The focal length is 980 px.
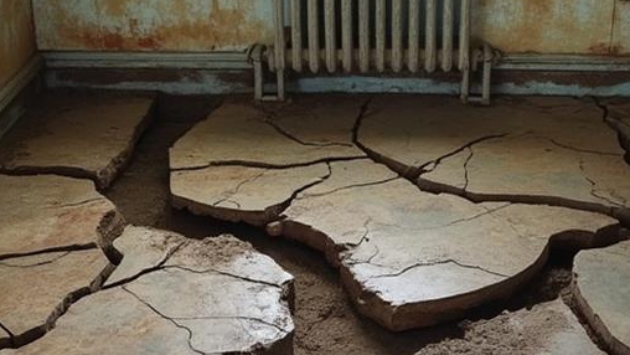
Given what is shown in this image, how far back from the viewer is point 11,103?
3809 mm

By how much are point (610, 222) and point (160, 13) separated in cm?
205

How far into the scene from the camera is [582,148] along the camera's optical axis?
3480 mm

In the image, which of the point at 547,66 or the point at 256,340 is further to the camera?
the point at 547,66

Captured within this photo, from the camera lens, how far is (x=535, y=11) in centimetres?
393

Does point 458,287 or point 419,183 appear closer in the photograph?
point 458,287

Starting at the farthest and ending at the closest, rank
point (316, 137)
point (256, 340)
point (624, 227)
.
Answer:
1. point (316, 137)
2. point (624, 227)
3. point (256, 340)

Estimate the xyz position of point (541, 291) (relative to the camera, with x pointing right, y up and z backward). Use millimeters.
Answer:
(631, -317, -2707)

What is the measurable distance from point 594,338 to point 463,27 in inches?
67.6

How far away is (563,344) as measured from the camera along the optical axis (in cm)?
239

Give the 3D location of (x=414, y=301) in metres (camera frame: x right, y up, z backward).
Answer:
(0.26, -0.32, -2.55)

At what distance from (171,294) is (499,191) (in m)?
1.12

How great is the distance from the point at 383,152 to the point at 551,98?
3.04 ft

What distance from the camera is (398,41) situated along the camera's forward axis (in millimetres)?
3824

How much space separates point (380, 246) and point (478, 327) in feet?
1.50

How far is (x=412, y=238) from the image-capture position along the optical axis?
2880 millimetres

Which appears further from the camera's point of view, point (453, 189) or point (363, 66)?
point (363, 66)

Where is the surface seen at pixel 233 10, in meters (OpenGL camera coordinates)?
(-0.33, 0.68, -4.03)

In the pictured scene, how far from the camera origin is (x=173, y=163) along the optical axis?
3479mm

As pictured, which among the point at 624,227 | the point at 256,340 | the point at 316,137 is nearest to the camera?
the point at 256,340

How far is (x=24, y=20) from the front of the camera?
4.01 m

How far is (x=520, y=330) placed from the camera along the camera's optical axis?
8.07ft

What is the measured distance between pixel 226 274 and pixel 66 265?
0.46 meters
